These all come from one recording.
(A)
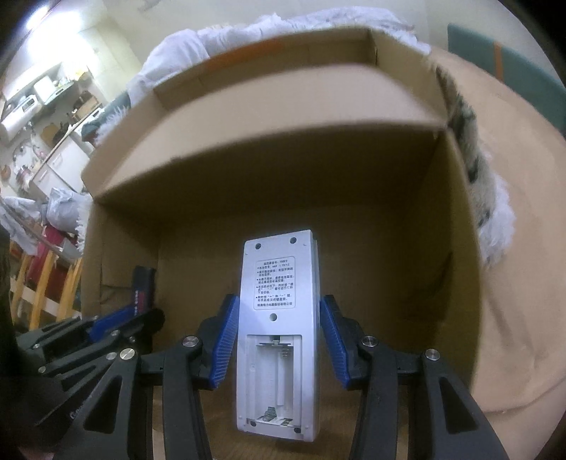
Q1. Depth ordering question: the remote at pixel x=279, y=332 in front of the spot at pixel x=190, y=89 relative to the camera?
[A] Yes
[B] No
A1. [A]

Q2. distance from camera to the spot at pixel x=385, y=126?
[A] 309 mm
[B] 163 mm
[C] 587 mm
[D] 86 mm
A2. [D]

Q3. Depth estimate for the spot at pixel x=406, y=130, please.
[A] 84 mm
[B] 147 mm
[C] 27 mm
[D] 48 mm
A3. [A]

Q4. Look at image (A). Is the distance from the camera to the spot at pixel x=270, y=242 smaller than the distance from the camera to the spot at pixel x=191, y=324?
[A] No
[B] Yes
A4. [B]

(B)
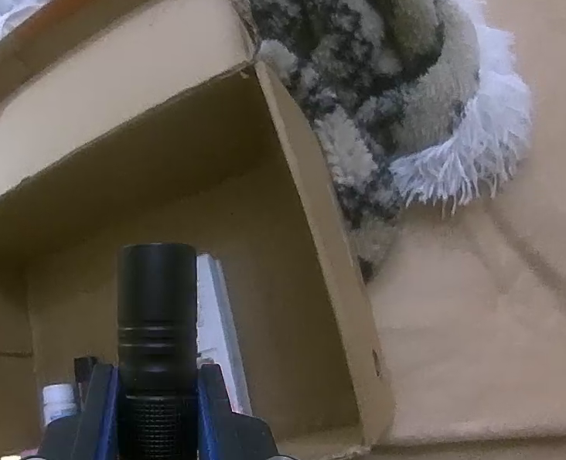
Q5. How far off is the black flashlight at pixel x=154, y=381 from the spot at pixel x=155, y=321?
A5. 14 mm

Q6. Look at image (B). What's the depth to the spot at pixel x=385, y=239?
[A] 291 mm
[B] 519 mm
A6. [A]

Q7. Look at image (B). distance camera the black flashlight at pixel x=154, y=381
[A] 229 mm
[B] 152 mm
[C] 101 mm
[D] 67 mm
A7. [C]

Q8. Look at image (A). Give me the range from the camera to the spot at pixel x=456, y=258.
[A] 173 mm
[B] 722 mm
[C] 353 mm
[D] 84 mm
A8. [D]

